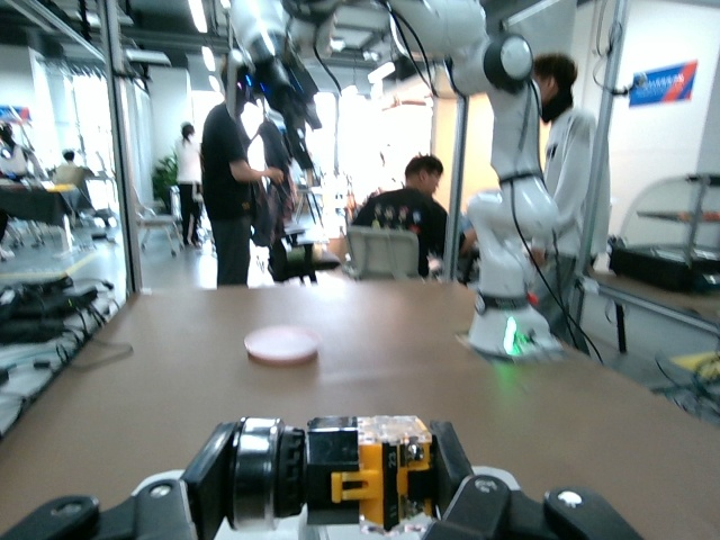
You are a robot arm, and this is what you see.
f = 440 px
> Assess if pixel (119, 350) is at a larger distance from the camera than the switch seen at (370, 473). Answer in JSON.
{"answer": true}
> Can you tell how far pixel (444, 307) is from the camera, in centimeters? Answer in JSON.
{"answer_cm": 142.9}
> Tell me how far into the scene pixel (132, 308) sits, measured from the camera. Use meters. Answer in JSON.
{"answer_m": 1.347}
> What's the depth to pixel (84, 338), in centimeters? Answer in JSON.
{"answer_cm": 111.2}
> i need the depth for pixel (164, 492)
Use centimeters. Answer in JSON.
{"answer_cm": 11.0}
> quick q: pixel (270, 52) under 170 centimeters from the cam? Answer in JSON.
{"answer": true}
